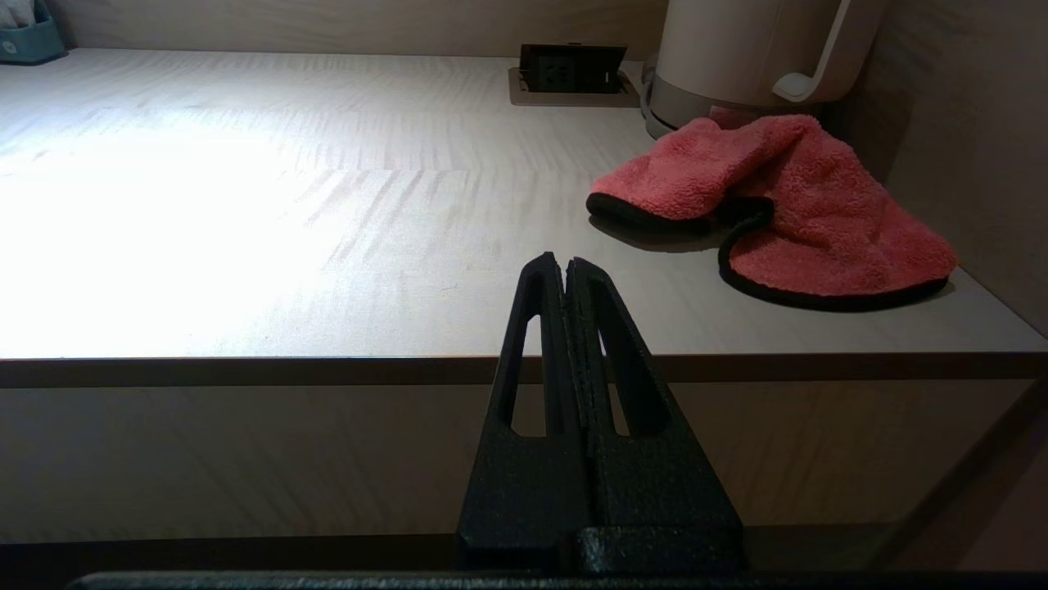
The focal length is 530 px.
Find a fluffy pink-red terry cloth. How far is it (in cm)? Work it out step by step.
Pixel: (828, 248)
Edges: (657, 142), (940, 288)
Span in the image = √((940 - 657)² + (288 - 142)²) = 318 px
Actual span ≈ 19.3 cm
Distance = focal length × actual span / span in the image = 530 × 19.3 / 318 = 32.2 cm
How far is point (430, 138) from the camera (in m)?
0.457
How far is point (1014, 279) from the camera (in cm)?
29.6
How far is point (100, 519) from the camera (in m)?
0.319
